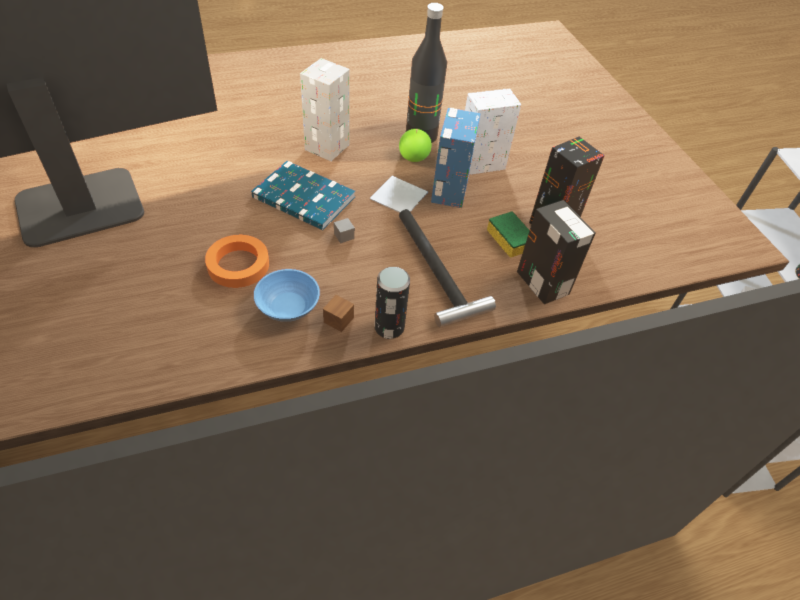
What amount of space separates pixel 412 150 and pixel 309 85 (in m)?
0.254

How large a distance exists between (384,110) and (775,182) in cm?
236.2

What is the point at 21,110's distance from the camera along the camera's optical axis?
102.4 centimetres

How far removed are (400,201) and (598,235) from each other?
0.415m

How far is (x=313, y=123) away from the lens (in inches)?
52.26

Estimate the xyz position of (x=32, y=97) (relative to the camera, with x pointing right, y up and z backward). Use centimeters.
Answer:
(-60.1, 33.1, -101.7)

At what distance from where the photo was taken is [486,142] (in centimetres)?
132.2

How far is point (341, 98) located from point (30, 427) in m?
0.833

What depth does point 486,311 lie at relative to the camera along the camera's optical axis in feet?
3.655

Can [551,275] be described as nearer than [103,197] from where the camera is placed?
Yes

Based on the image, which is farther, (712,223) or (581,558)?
(581,558)

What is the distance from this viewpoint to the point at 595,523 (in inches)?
55.95

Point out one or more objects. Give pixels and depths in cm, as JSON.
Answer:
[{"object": "bottle", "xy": [428, 78], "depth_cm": 131.1}, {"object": "cube", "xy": [344, 230], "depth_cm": 119.8}]

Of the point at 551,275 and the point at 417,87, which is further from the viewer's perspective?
the point at 417,87

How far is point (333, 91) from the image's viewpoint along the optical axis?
49.53 inches

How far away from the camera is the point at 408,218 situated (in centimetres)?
124.0

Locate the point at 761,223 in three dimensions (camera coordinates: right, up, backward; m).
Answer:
(1.033, 0.219, -1.778)

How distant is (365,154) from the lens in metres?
1.402
